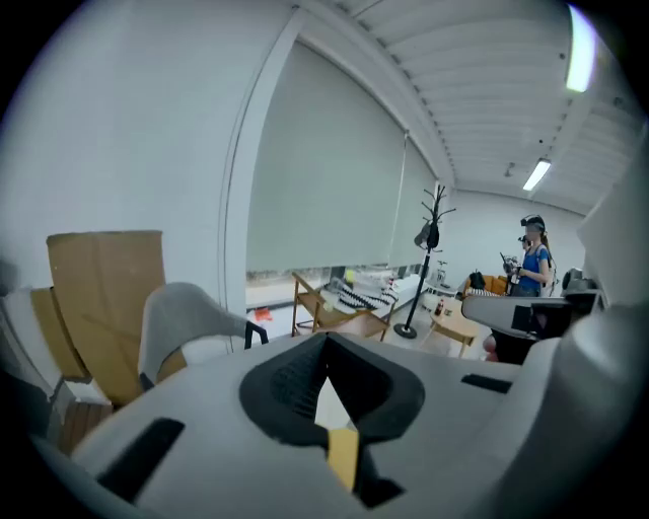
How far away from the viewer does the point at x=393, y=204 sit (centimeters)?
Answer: around 165.1 cm
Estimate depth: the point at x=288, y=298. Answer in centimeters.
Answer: around 120.3 cm
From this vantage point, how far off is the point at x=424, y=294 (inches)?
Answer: around 102.7 in
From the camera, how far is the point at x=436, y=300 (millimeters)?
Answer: around 2205 mm
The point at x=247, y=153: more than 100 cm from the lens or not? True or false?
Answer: false
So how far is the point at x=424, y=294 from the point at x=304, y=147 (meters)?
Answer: around 3.038 m
